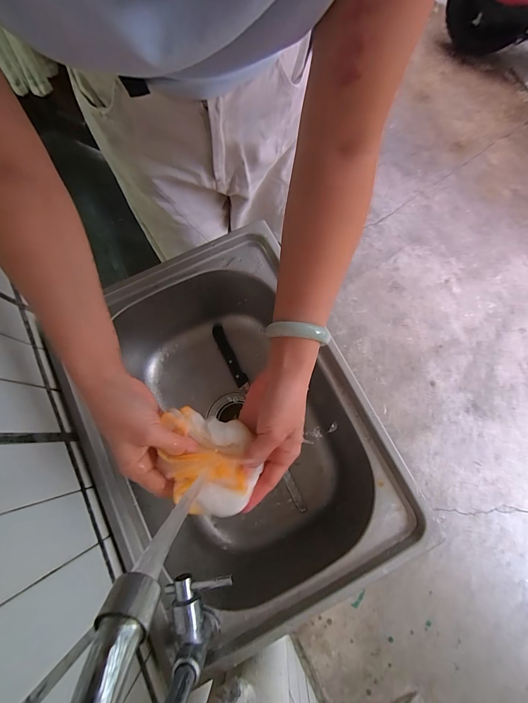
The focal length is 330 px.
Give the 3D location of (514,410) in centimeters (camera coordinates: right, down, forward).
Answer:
(89.1, 21.0, 116.0)

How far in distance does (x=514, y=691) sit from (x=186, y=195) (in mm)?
1592

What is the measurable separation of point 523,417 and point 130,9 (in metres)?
1.45

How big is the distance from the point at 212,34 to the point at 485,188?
1.68 meters

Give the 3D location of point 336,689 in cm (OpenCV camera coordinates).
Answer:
(21.8, 102.2, 98.5)

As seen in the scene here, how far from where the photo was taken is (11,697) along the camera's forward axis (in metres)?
0.21

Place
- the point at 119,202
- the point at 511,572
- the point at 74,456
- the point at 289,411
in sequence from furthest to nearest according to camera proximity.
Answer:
1. the point at 511,572
2. the point at 119,202
3. the point at 74,456
4. the point at 289,411

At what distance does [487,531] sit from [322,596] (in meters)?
1.01

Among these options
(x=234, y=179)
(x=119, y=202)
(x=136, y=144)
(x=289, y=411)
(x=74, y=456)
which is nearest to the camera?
(x=289, y=411)

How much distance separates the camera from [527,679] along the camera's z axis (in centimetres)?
96.9

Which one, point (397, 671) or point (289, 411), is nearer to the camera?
point (289, 411)

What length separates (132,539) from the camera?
38.2 cm

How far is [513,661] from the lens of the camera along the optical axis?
984 millimetres

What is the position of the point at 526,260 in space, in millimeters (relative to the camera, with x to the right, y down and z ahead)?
(1059, -365, 1312)

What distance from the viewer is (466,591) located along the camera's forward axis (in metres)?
1.02

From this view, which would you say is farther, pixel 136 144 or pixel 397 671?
pixel 397 671

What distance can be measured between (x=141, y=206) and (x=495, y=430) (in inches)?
50.43

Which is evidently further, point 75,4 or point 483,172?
point 483,172

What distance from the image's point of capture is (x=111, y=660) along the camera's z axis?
0.13 m

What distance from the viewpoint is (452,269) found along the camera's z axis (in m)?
1.32

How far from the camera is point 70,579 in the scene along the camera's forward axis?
295 millimetres

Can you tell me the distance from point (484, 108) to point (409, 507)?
6.712 feet

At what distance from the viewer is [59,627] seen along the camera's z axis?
26.2cm
